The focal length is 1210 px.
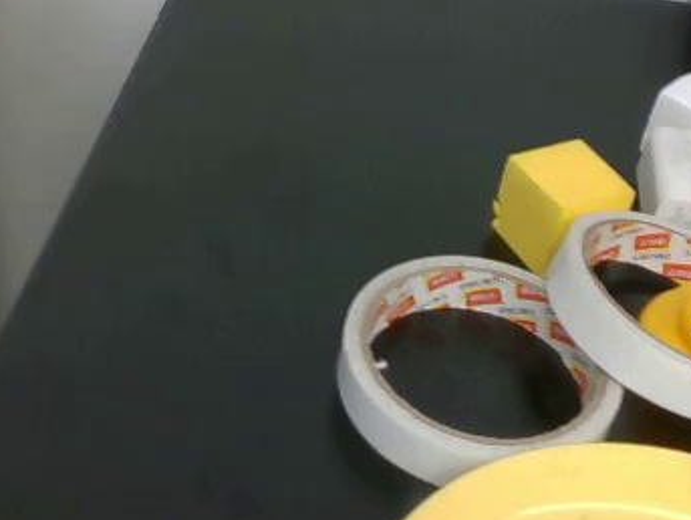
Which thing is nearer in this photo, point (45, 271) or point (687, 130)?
point (45, 271)

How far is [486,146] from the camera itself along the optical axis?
1.852 feet

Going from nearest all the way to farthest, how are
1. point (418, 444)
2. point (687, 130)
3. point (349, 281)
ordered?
1. point (418, 444)
2. point (349, 281)
3. point (687, 130)

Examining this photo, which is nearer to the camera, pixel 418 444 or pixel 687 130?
pixel 418 444

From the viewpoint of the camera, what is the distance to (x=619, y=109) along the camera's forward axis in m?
0.605

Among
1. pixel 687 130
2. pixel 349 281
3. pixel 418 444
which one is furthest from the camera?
pixel 687 130

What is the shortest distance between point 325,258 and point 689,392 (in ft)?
0.486

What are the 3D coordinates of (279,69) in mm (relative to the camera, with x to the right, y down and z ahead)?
(-33, -93, 594)

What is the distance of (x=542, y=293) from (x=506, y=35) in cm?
23.0

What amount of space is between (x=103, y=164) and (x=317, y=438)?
173mm

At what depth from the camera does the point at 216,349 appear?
1.427 feet

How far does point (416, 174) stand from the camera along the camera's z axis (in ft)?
1.765

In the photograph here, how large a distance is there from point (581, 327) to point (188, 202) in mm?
169

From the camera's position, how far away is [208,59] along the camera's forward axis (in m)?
0.592

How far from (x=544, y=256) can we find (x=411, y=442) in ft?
0.407

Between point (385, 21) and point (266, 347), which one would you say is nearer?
point (266, 347)

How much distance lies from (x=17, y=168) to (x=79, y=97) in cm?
8.1

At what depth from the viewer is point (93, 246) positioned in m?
0.471

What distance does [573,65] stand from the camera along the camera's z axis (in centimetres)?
63.5

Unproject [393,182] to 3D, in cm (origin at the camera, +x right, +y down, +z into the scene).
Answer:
(2.1, -3.4, 53.2)

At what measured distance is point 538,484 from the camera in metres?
0.382

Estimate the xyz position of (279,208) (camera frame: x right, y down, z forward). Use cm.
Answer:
(-2.8, -2.1, 50.6)

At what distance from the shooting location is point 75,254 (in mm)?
465
